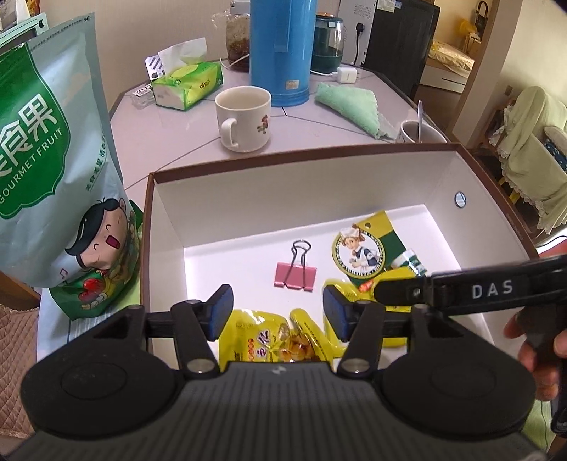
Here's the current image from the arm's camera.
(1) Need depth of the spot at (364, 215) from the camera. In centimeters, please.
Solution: I'd estimate 32.4 centimeters.
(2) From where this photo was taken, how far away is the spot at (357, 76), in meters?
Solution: 0.633 meters or so.
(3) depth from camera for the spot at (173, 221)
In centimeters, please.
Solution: About 24.6 centimeters from the camera.
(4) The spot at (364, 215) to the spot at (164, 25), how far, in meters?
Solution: roughly 1.084 meters
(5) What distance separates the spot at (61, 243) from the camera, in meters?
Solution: Looks like 0.162 meters.
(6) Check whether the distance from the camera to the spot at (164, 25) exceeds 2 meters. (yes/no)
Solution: No
